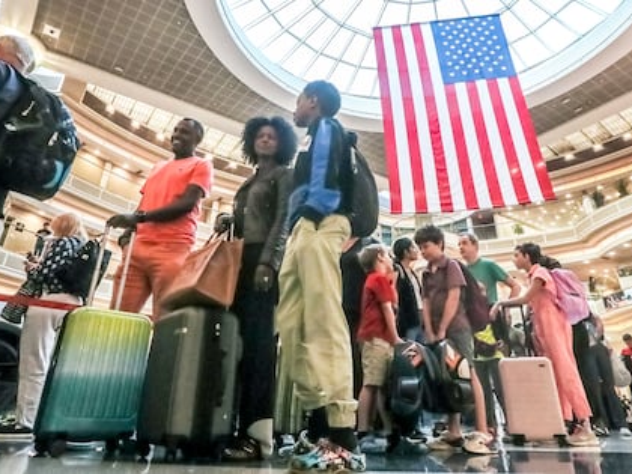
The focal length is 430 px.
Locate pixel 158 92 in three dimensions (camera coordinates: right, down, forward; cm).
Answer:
(-456, -419, 1245)

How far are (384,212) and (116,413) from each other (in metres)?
22.3

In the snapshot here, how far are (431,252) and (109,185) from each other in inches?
671

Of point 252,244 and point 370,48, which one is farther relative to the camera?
point 370,48

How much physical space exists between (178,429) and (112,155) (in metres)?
17.2

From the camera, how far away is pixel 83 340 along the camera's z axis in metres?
1.72

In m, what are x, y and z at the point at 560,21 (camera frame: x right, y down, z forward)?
(7.03, -6.19, 12.47)

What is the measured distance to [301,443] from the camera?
64.3 inches

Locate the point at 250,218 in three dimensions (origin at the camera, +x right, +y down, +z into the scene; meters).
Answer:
(-0.29, -0.08, 1.92)

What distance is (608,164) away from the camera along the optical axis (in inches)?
746

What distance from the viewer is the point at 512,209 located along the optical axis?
865 inches

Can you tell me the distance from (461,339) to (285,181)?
153cm

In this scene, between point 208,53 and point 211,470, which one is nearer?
point 211,470

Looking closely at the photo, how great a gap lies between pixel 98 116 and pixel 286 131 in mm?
15917

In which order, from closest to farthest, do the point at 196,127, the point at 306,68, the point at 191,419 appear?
the point at 191,419 → the point at 196,127 → the point at 306,68

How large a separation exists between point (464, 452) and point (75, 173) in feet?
55.5

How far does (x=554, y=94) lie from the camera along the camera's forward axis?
12.9 metres

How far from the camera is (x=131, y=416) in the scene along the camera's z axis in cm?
178

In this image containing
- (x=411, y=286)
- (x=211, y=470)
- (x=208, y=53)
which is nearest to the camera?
(x=211, y=470)

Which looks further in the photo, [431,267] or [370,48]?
[370,48]

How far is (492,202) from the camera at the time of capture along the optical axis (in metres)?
5.89

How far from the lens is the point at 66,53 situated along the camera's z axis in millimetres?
10810

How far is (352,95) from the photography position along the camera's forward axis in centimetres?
1494
